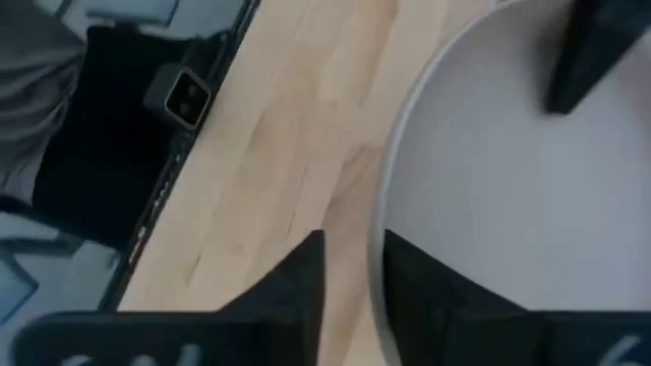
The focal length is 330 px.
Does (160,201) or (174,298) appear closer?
(174,298)

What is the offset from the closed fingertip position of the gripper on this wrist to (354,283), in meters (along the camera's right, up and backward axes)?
(0.013, -0.056, -0.139)

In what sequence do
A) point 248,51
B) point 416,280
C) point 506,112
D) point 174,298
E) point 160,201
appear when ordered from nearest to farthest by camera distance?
point 416,280 → point 506,112 → point 174,298 → point 160,201 → point 248,51

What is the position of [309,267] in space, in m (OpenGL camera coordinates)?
(-0.003, -0.019, -0.077)

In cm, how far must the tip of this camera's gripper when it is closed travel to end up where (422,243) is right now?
2.4

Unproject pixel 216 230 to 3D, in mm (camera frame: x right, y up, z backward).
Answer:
(-93, -39, -285)

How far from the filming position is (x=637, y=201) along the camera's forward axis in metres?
0.14

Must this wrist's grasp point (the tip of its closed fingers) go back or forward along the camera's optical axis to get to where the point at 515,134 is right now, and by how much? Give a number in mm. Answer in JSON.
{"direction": "forward", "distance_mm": 21}

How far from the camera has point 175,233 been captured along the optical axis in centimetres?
29.2

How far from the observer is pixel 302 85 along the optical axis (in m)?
0.31

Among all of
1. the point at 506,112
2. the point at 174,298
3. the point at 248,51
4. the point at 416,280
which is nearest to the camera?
the point at 416,280

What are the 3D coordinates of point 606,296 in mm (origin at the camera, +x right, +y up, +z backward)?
(117, -46, -134)

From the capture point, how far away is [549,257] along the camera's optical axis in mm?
134

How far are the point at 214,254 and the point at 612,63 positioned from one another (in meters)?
0.28

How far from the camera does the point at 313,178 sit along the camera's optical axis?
0.28 m

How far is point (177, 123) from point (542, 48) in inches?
10.37

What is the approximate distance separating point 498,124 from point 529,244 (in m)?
0.05

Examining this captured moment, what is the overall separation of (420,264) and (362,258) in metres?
0.18

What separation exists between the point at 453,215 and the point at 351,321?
0.15 m

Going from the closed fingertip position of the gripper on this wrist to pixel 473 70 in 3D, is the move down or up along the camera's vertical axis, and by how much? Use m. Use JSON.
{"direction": "up", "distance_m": 0.059}

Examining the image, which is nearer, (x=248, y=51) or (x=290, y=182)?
(x=290, y=182)

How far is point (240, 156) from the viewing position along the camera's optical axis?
0.990 feet

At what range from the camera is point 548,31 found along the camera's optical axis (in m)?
0.13

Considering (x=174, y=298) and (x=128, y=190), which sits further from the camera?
(x=128, y=190)

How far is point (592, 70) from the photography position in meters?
0.13

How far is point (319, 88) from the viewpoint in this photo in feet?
1.00

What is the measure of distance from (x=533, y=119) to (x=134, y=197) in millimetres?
352
